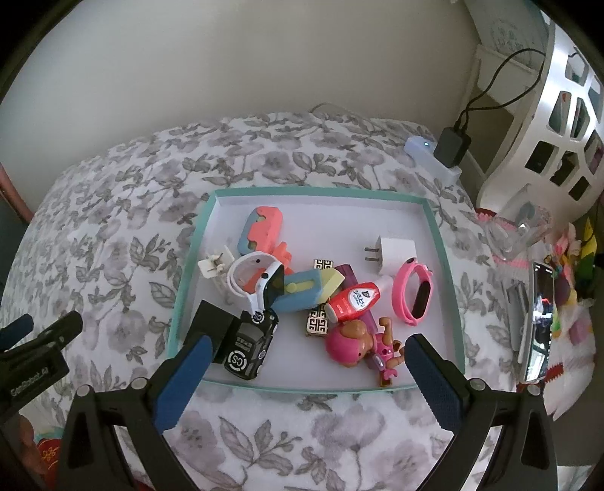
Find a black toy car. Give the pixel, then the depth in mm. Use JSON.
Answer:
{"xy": [249, 349], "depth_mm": 186}

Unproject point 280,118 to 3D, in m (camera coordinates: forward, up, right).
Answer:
(0.438, 0.325, -0.057)

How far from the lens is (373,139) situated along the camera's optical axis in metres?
0.398

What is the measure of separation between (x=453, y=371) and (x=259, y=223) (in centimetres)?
24.5

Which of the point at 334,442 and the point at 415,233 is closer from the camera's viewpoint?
the point at 334,442

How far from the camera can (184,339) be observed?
216 millimetres

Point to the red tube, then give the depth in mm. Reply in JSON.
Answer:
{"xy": [355, 300], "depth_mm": 208}

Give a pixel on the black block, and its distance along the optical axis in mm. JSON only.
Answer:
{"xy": [211, 326], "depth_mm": 201}

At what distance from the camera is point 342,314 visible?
202 mm

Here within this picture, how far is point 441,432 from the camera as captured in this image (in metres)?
0.168

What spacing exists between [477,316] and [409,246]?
133 mm

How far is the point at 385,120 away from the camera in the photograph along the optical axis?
0.447 meters

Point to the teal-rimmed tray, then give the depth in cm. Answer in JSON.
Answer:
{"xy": [438, 243], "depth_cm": 25.5}

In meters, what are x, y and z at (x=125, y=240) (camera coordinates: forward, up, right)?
(0.289, 0.041, -0.290)

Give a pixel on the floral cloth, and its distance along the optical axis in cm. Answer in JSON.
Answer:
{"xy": [113, 234], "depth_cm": 29.7}

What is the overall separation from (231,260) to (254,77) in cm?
46.8

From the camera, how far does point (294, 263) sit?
0.868ft

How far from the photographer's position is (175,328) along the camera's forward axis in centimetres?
20.4

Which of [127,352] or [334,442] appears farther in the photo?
[127,352]

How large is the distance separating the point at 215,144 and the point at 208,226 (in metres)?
0.232

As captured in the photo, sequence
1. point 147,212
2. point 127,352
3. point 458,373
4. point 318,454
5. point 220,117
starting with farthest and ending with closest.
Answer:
point 220,117
point 147,212
point 127,352
point 318,454
point 458,373

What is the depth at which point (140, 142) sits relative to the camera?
444 millimetres
